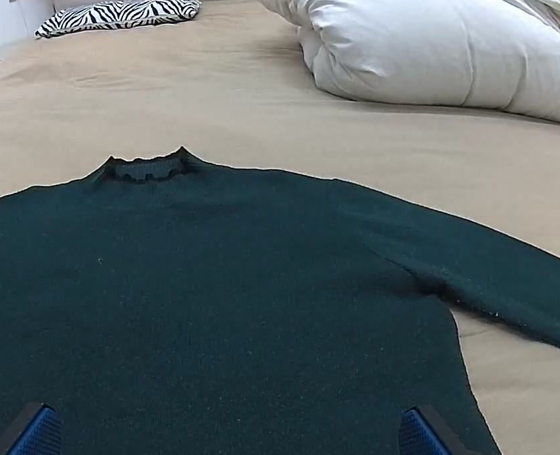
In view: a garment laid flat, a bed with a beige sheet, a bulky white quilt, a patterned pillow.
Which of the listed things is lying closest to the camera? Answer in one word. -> Garment
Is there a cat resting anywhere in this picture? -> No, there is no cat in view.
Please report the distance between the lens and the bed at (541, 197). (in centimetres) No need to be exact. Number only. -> 51
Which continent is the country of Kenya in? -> Kenya is in Africa.
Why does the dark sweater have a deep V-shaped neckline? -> It doesn't; it has a high neck.
